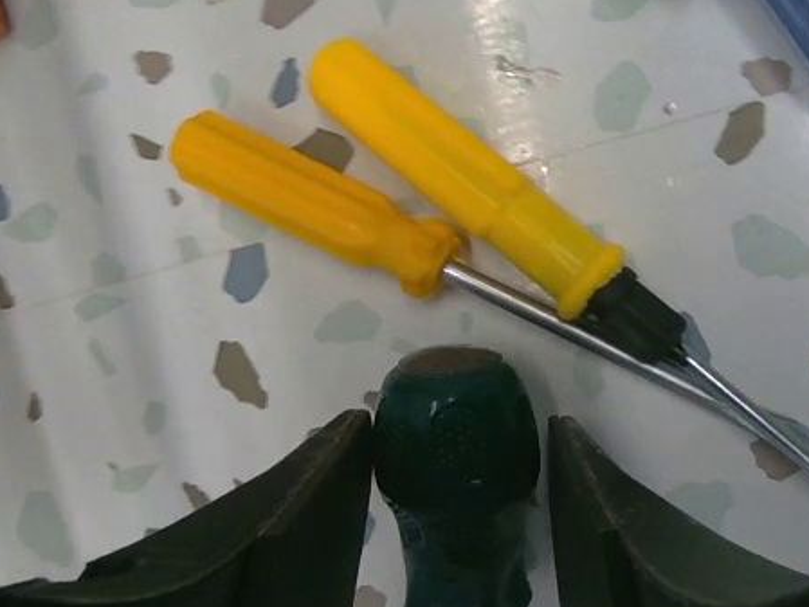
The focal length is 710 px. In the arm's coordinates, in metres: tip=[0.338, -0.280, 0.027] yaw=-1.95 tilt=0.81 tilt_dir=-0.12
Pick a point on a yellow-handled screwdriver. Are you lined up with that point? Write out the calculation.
Yellow-handled screwdriver: pixel (339, 215)
Going straight down, the gripper lands at: (459, 431)
Offset right in the image ≈ -0.027 m
Offset up in the image ≈ 0.046 m
Image right, in the arm's axes = (cos(yaw), sin(yaw)) = (cos(-1.95), sin(-1.95)) = (-0.370, -0.929)
Image up, in the arm's axes = (-sin(yaw), cos(yaw)) = (0.929, -0.370)
Move = offset right * image right + offset up * image up = -0.027 * (-0.370, -0.929) + 0.046 * (0.929, -0.370) = (0.053, 0.008) m
Target = tip + move = (0.338, -0.280) + (0.053, 0.008) = (0.391, -0.272) m
Distance to move = sqrt(0.053^2 + 0.008^2) = 0.054 m
Lined up (within 0.02 m)? 0.054 >= 0.02, so no
